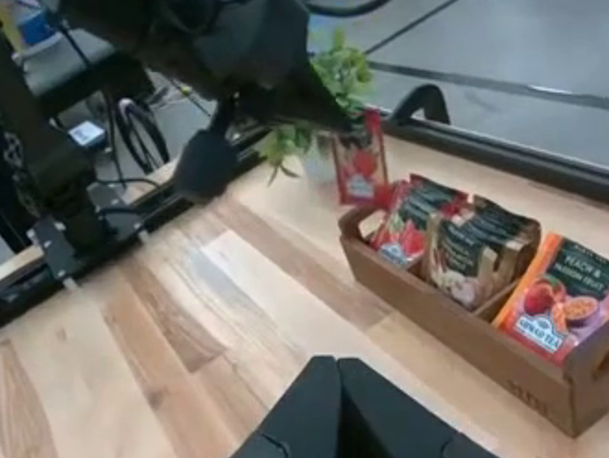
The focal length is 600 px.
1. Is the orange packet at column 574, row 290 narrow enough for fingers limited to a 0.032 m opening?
No.
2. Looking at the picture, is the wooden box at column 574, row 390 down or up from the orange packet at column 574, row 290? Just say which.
Down.
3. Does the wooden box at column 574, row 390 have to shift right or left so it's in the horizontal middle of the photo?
Left.
